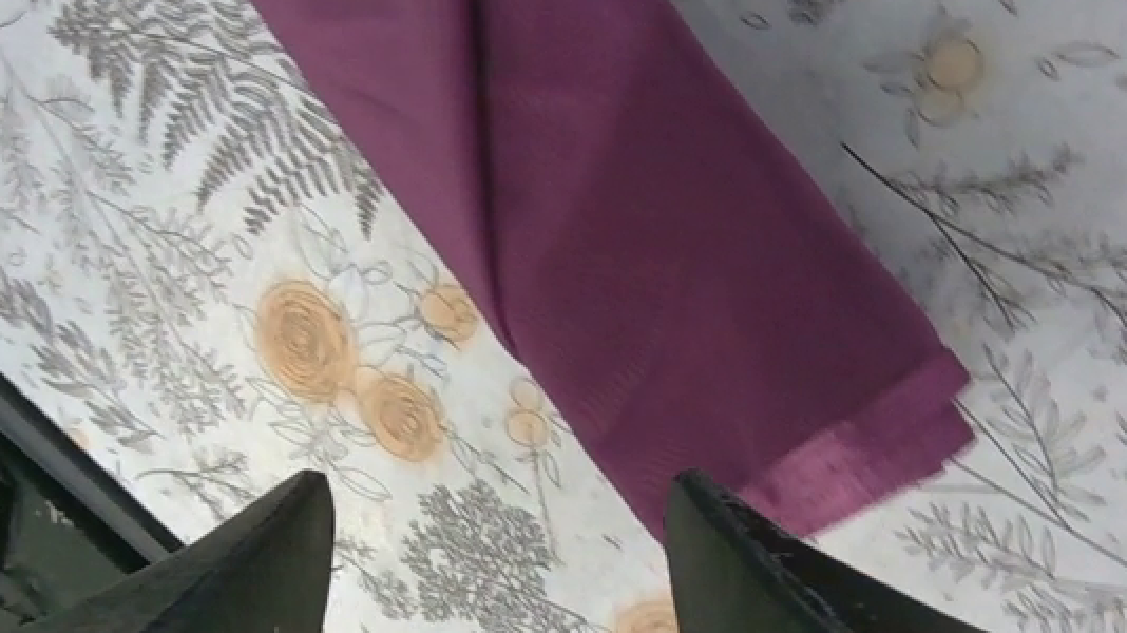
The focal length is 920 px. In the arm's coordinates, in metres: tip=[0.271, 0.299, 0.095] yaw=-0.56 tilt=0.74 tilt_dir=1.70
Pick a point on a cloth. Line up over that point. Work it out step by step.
Cloth: at (720, 338)
Where the gripper would land: (640, 380)
Offset right in the picture ≈ 0.018 m
Offset up in the picture ≈ 0.013 m
Picture right, in the arm's axes = (cos(yaw), sin(yaw)) = (cos(-0.56), sin(-0.56)) = (0.847, -0.531)
Picture up, in the arm's axes = (-sin(yaw), cos(yaw)) = (0.531, 0.847)
Move = offset right × picture right + offset up × picture up = 0.018 × (0.847, -0.531) + 0.013 × (0.531, 0.847) = (0.022, 0.001) m
Target = tip + move = (0.271, 0.299) + (0.022, 0.001) = (0.293, 0.300) m
Length of the move = √(0.022² + 0.001²) = 0.022 m
Already lined up (within 0.02 m)? 0.022 ≥ 0.02, so no
